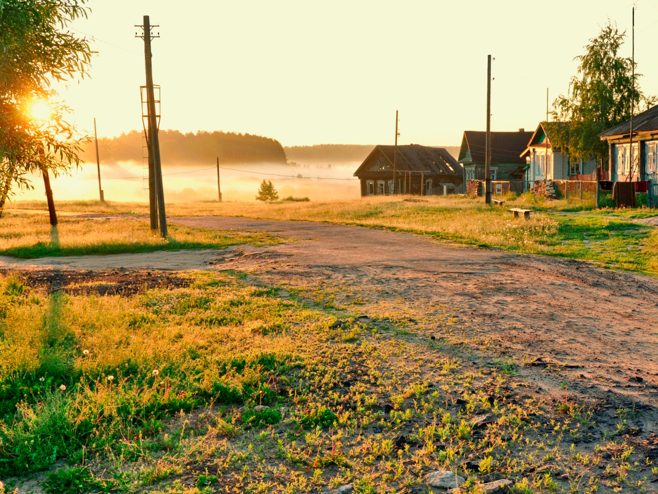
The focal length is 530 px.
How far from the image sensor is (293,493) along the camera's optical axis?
12.3 ft

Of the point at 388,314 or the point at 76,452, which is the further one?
the point at 388,314

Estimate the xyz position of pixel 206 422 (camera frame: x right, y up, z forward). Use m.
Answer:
(-1.13, -1.63, 4.94)

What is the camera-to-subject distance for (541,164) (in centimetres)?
4282

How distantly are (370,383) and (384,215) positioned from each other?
25039 mm

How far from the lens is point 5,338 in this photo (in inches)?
292

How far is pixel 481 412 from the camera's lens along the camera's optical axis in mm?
4839

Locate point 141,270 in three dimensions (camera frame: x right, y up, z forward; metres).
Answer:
(-4.83, -0.61, 13.76)

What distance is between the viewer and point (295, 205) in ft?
161

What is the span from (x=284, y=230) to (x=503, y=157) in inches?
1466

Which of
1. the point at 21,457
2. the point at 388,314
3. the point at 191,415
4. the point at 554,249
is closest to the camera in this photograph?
the point at 21,457

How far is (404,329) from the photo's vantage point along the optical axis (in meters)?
7.43

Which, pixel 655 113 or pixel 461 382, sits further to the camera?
pixel 655 113

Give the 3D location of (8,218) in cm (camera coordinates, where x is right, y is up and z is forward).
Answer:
(-2113, 190, 3559)

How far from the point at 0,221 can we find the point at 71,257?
19.0 meters

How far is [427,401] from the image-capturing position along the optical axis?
5138 mm

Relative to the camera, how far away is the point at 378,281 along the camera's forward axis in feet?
36.0

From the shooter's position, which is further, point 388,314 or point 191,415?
point 388,314

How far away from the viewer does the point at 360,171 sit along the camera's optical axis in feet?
192

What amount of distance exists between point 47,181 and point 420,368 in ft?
94.8

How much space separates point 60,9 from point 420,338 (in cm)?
834

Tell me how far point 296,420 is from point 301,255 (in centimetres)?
1055

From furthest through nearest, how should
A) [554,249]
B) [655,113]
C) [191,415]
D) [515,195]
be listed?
[515,195], [655,113], [554,249], [191,415]
